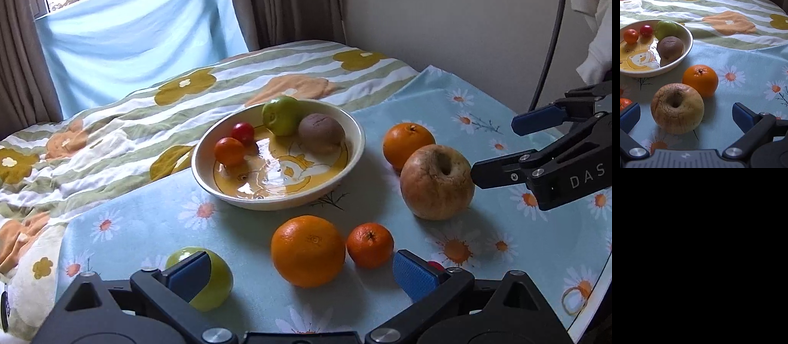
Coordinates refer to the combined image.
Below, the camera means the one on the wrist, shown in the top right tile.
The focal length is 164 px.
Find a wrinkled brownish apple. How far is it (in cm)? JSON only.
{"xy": [677, 107], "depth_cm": 20.4}
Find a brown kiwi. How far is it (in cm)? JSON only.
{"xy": [670, 47], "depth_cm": 31.9}
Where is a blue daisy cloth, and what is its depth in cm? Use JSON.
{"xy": [760, 71], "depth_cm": 32.5}
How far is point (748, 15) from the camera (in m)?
0.924
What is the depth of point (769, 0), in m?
1.264
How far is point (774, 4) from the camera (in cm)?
113.8
